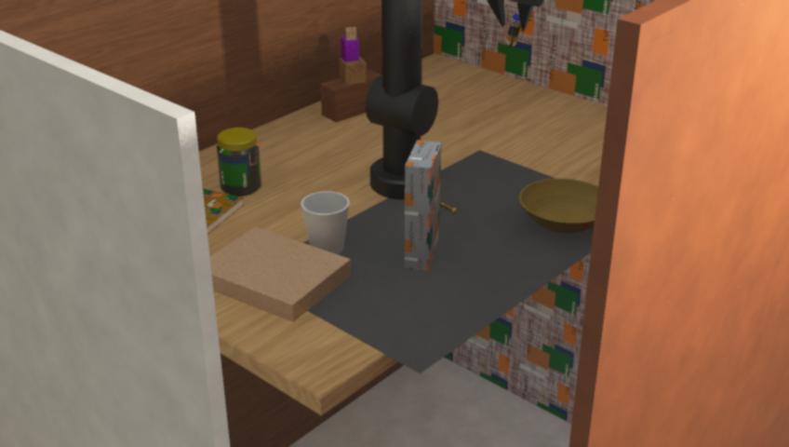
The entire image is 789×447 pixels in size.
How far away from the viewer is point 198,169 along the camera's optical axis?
0.965m

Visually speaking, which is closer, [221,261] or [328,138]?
[221,261]

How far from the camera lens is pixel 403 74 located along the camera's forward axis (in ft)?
5.291

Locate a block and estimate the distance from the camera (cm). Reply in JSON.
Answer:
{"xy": [353, 72], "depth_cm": 195.7}

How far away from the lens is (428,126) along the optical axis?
1.674m

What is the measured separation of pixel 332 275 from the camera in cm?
145.4

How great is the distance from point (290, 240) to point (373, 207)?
201 millimetres

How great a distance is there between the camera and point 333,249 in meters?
1.541

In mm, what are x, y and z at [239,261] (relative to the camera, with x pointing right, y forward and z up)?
(-225, 1480, -55)

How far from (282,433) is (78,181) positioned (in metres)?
1.364

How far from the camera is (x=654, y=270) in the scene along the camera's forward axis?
939 millimetres

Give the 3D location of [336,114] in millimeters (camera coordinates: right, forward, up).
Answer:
(-112, 1966, 211)

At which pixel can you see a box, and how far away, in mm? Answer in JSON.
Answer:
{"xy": [276, 273], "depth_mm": 1452}

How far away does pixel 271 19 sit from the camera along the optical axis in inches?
74.53

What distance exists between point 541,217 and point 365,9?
0.726 meters

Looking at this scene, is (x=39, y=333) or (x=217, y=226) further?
(x=217, y=226)

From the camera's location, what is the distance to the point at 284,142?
1.895 metres

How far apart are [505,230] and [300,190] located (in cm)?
36.2

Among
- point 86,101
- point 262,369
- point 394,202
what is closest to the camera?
point 86,101
